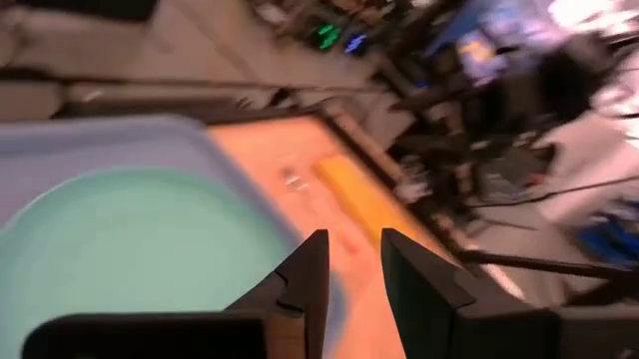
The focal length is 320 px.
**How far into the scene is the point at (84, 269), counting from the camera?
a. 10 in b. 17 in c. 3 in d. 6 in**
a

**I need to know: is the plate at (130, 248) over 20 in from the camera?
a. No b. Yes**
a

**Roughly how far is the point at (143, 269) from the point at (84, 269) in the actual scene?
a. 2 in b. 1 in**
a

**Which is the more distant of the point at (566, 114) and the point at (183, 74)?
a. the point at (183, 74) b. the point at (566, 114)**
a

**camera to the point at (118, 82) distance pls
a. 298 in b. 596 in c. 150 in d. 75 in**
d

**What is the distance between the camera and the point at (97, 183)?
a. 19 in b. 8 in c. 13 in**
c

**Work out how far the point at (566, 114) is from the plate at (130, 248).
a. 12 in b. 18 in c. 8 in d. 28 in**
b

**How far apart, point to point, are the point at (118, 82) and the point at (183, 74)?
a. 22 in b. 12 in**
a

